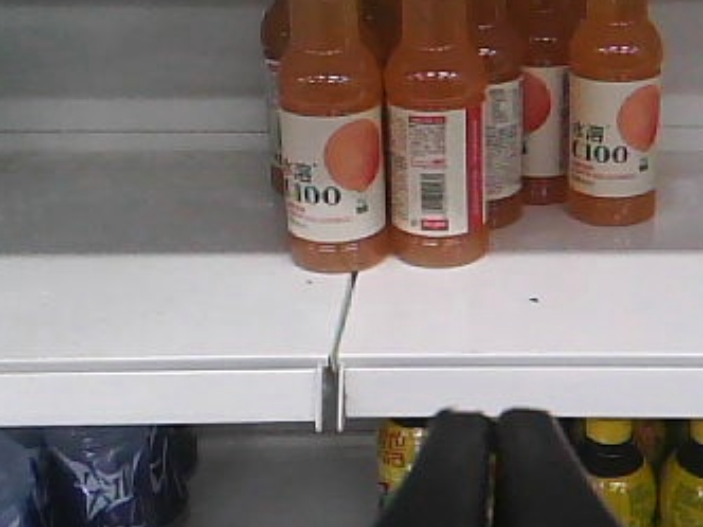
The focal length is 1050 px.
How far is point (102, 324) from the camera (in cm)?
60.1
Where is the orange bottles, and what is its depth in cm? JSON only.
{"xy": [437, 111], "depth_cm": 62.5}
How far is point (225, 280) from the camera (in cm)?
65.2
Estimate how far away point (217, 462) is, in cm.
96.4
